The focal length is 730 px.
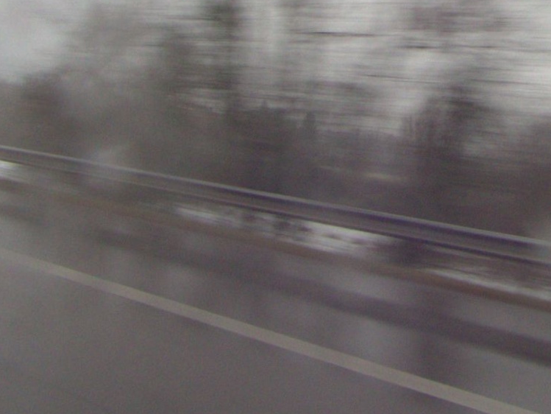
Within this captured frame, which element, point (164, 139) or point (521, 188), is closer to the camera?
point (521, 188)

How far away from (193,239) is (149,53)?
26.9ft

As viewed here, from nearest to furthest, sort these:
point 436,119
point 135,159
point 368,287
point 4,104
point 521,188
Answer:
point 368,287 < point 521,188 < point 436,119 < point 135,159 < point 4,104

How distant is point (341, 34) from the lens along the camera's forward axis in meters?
17.1

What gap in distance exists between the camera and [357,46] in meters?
17.5

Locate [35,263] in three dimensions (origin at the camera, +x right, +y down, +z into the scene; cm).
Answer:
(-244, 54, 812)

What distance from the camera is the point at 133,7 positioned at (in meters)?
19.9

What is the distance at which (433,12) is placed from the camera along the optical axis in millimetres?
15138

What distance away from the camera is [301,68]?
53.2 feet

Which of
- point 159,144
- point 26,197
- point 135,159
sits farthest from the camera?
point 135,159

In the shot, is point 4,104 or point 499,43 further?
point 4,104

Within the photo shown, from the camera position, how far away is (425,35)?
1511cm

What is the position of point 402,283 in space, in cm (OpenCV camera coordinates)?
(166, 96, 939)

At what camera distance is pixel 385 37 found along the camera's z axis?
14.3 meters

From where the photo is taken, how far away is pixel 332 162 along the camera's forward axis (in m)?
16.4

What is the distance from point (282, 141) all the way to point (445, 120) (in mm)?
4852

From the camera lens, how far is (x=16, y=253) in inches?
331

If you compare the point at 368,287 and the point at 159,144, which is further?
the point at 159,144

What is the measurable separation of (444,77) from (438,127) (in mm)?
1012

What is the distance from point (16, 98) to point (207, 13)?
55.9 ft

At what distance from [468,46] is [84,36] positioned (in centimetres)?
1115

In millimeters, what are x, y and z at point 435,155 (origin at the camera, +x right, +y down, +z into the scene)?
(3252, -985, 14431)

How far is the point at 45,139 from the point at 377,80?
31.4 ft
